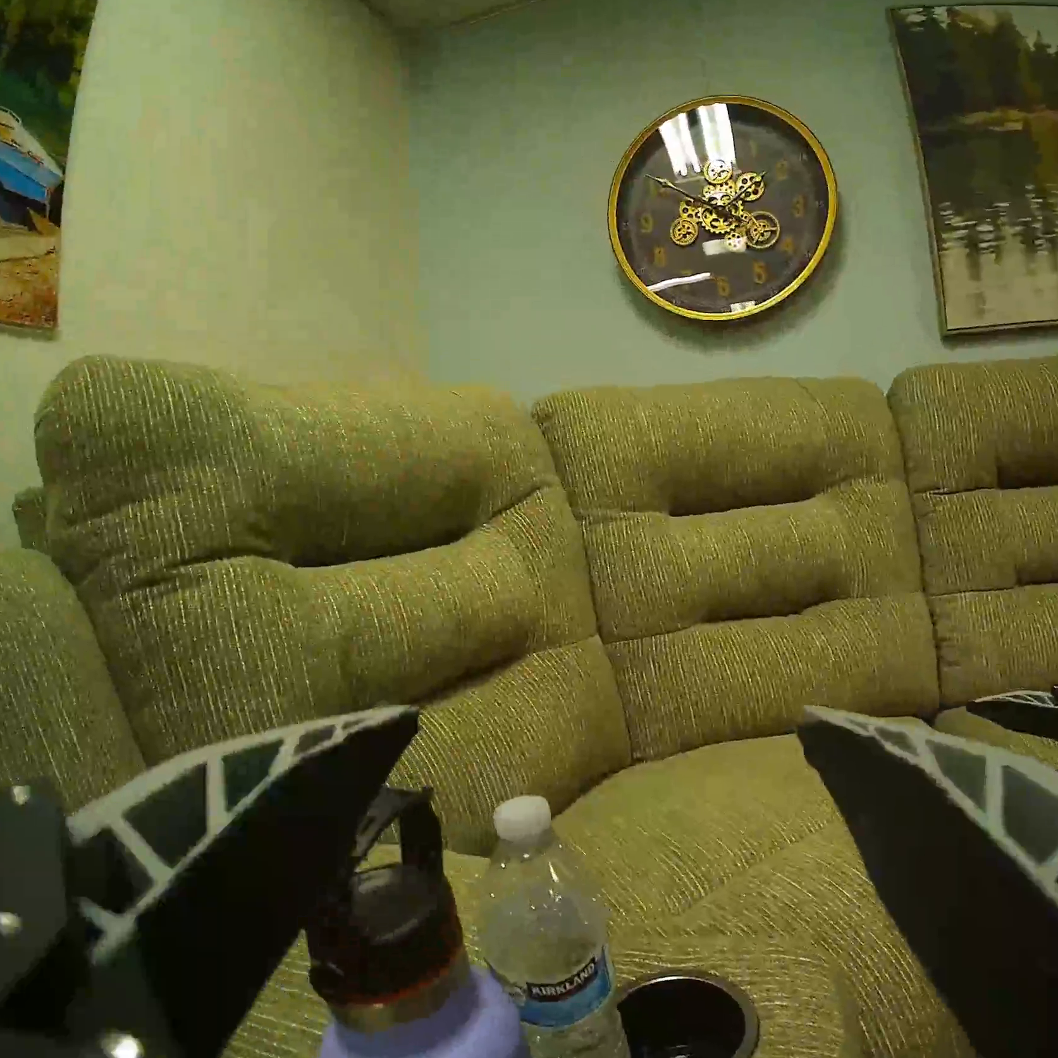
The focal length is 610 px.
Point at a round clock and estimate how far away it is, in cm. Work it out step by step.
Pixel: (721, 210)
Opposite edges: (608, 208), (836, 208)
Apparent span = 836 - 608 = 228 px
Actual span ~ 59.1 cm
Distance from the camera = focal length * actual span / apparent span = 610 * 59.1 / 228 = 158.1 cm
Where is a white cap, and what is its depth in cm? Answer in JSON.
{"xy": [524, 816], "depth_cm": 28.5}
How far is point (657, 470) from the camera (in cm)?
110.8
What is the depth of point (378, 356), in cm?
161.5
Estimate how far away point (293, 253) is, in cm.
131.5
